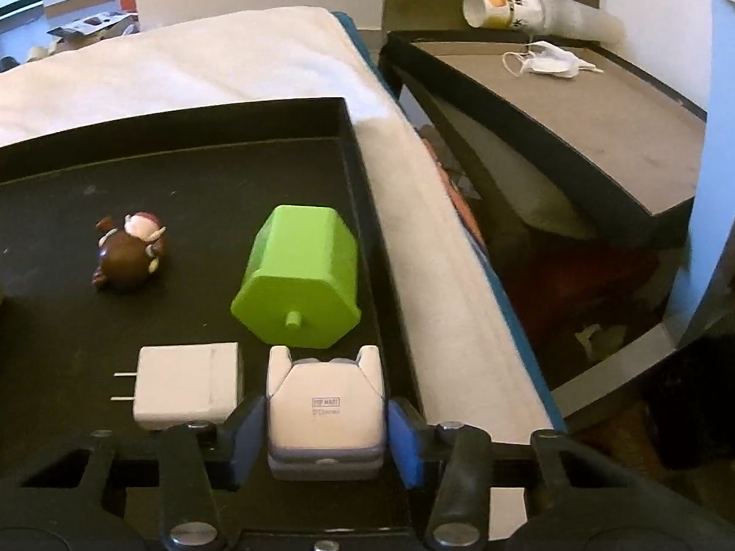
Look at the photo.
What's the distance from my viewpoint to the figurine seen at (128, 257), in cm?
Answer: around 21.5 centimetres
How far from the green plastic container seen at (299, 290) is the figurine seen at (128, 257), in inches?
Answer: around 3.9 inches
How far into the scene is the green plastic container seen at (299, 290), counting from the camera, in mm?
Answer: around 182 millimetres
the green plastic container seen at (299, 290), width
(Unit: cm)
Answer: around 4.8 centimetres
